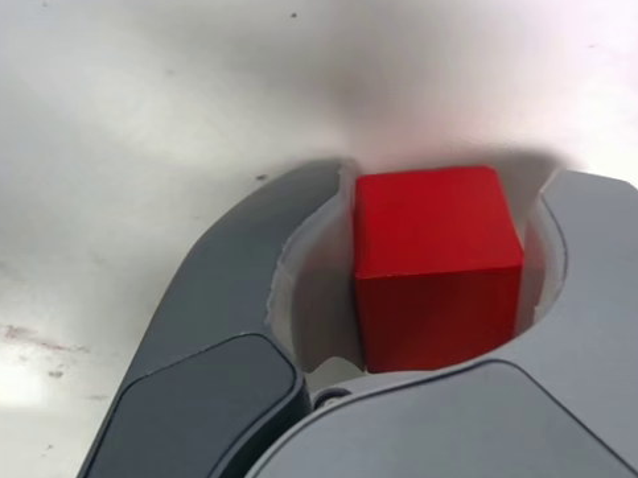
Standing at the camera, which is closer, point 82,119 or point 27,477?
point 82,119

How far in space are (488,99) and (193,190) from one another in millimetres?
86

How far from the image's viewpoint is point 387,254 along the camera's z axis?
12.0cm

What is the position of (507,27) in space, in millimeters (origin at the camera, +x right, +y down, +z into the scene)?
(45, -51, 118)

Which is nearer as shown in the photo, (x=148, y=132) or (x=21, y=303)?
(x=148, y=132)

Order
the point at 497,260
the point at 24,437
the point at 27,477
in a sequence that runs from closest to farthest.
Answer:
the point at 497,260 → the point at 24,437 → the point at 27,477

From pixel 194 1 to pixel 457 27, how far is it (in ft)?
0.20

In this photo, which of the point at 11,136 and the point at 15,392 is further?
the point at 15,392

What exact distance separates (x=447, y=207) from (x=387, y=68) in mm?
38

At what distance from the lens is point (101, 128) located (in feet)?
0.46

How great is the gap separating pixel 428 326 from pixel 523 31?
7.5 cm

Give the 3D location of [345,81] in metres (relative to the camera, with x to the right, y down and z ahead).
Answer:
(0.007, -0.040, 0.128)

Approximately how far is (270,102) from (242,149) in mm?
17

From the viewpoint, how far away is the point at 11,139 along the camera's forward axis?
0.14 m

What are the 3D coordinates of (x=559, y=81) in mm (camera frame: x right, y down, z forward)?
(62, -40, 127)

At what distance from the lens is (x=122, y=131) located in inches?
5.47

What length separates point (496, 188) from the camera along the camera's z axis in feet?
0.43

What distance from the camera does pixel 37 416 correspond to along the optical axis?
0.771 feet

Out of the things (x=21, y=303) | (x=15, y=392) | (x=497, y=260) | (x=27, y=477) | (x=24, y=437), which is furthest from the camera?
(x=27, y=477)

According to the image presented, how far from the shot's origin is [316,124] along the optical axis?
13.7 cm

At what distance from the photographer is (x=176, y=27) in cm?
12.0

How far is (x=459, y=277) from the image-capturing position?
0.372ft
